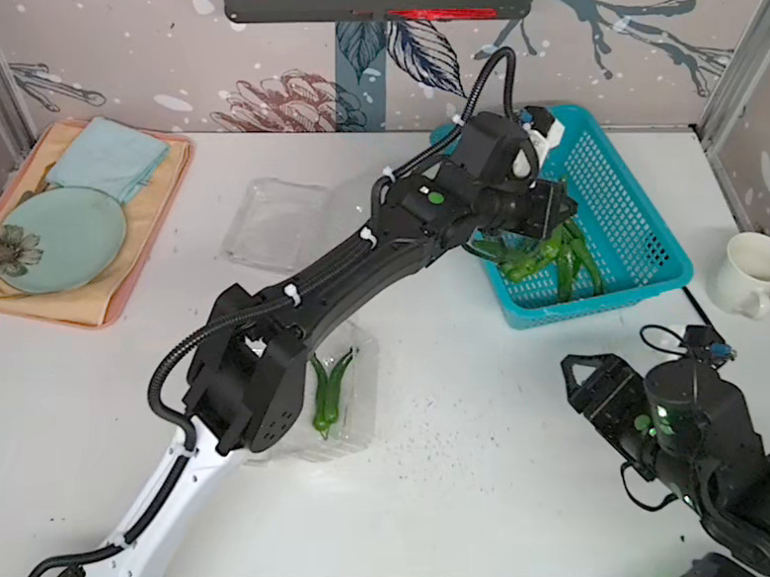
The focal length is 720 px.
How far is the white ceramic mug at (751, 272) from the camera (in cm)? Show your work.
True size ≈ 11.1 cm
Edge pixels: (733, 308), (769, 236)
Size in the image = √((769 - 733)² + (308 - 236)²) = 80 px
Distance from the camera = focal length × true size / size in the image = 720 × 11.1 / 80 = 99.9 cm
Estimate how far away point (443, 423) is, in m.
0.904
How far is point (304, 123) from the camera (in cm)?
125.3
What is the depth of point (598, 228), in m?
1.086
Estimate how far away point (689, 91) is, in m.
1.210
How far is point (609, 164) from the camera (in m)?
1.063
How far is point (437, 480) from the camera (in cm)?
85.9
